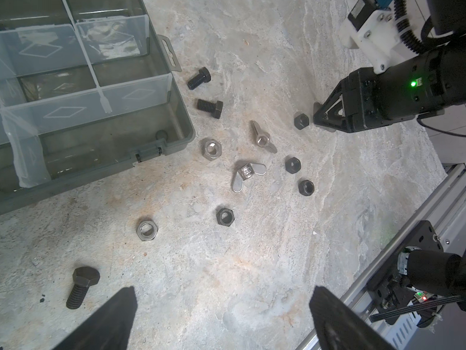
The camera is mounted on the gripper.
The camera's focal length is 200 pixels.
Suppose a caption reads 'the black hex nut @ (292,164) appears on the right side of the black bolt @ (202,78)'. Is the caption correct?
A. no
B. yes
Answer: B. yes
Of the black hex nut @ (292,164) or the black screw @ (87,275), which one would someone be wrong to call the one on the left in this photo?
A. the black hex nut
B. the black screw
Answer: A. the black hex nut
To avoid crossing, the arm entering from the image's left edge should take which object, the black screw @ (87,275) or the black bolt @ (202,78)?
A. the black screw
B. the black bolt
Answer: A. the black screw
If the gripper traveled in a straight line from the camera to each object, which trip would be longer, the black hex nut @ (292,164) or the black screw @ (87,275)?
A. the black hex nut
B. the black screw
Answer: A. the black hex nut
